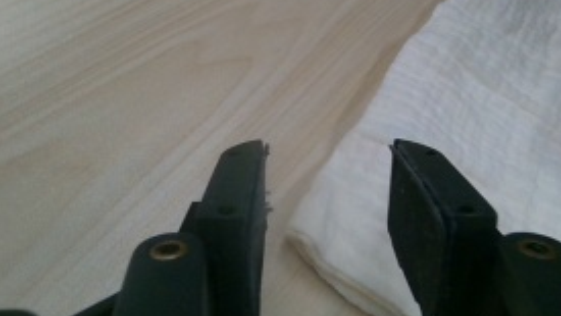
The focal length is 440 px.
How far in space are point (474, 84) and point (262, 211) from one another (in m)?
0.167

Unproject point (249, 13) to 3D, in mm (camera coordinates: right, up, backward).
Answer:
(-15, 70, -211)

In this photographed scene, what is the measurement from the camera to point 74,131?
0.158m

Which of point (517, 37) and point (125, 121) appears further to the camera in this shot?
point (517, 37)

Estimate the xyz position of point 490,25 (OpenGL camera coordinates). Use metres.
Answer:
(0.120, 0.075, -0.248)

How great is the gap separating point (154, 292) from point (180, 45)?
0.147 metres

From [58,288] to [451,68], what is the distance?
0.621ft

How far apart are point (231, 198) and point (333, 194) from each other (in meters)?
0.086

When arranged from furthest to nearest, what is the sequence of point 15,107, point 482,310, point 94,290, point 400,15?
1. point 400,15
2. point 15,107
3. point 94,290
4. point 482,310

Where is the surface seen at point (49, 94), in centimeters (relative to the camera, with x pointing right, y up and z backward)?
(-8.5, 2.3, -16.3)

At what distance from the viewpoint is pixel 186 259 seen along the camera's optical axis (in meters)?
0.068

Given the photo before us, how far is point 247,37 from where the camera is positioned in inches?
7.96

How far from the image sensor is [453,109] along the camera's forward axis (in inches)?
7.98

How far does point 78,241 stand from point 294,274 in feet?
0.229

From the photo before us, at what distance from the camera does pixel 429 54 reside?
20.8 centimetres

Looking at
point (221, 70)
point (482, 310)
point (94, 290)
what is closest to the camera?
point (482, 310)

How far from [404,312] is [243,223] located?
0.306ft

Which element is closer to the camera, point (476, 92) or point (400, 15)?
point (476, 92)

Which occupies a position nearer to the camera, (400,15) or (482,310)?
(482,310)

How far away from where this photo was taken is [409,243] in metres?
0.088

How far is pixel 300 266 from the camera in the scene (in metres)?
0.152

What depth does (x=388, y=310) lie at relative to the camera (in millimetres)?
147

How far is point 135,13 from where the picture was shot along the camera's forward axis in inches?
7.61
